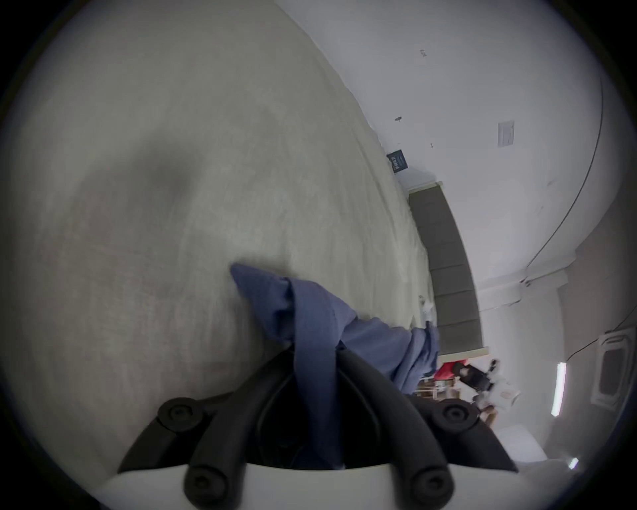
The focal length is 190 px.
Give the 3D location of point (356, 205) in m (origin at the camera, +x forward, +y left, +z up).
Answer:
(0.237, -0.049, 0.066)

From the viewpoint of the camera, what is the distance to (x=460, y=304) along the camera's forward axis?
0.814 metres

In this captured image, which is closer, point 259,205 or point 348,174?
point 259,205

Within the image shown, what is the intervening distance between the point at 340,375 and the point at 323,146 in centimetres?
22.2

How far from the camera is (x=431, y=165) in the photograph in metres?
1.119

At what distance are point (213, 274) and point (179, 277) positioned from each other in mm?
16

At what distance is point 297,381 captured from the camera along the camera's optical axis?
69mm

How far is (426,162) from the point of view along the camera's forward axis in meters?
1.107

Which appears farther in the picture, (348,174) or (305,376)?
(348,174)

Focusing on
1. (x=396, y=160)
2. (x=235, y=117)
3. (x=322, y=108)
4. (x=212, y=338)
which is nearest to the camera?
(x=212, y=338)

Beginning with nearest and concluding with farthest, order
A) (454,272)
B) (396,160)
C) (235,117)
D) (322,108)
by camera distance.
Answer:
(235,117) < (322,108) < (454,272) < (396,160)

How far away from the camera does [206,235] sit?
75 millimetres

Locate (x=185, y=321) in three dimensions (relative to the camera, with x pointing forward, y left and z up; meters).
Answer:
(0.061, 0.053, -0.026)

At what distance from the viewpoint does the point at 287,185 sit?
0.425ft

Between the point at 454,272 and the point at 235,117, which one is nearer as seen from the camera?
the point at 235,117

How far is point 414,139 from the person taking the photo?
96.1 cm

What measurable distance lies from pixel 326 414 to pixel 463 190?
73.65 inches

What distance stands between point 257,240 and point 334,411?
9.5 cm

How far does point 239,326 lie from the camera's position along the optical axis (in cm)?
8.0

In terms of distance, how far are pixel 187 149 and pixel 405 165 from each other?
4.615 ft

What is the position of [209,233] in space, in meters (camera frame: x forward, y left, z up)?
(0.076, 0.050, 0.010)

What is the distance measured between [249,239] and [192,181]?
4.2 centimetres

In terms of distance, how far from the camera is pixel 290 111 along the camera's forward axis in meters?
0.157
